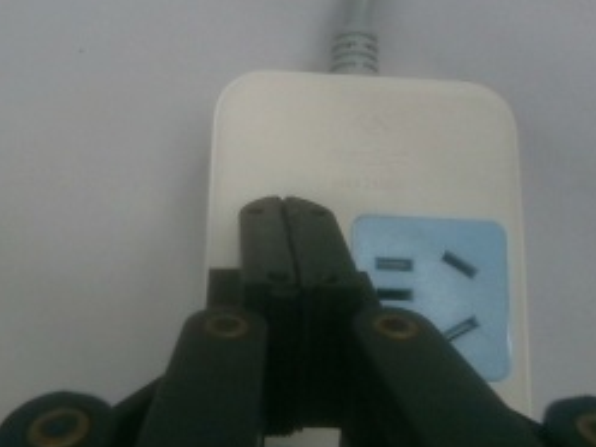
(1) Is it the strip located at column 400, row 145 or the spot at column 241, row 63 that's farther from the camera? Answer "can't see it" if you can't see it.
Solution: The spot at column 241, row 63
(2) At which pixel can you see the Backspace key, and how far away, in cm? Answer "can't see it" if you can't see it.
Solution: can't see it
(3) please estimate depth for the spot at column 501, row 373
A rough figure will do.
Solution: 12 cm
